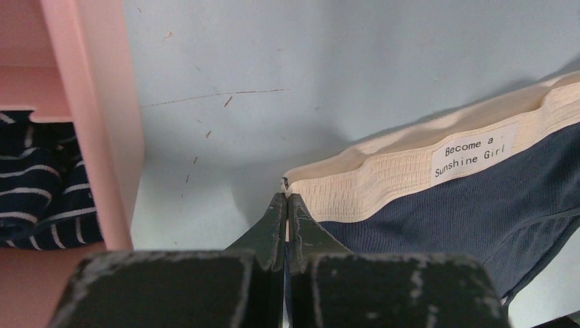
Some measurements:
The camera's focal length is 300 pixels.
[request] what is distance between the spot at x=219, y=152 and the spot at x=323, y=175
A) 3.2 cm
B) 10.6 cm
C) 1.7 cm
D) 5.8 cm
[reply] D
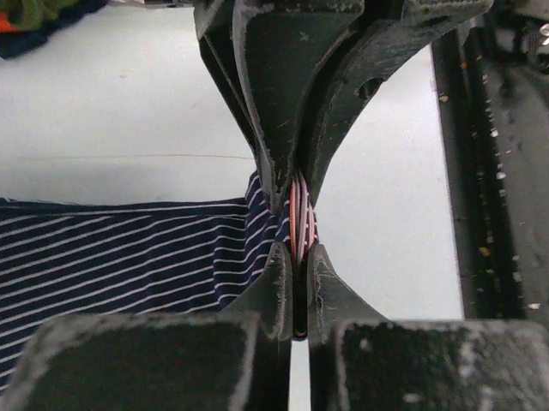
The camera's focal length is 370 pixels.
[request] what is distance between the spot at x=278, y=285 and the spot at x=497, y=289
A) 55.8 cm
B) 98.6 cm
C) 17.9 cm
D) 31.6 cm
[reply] C
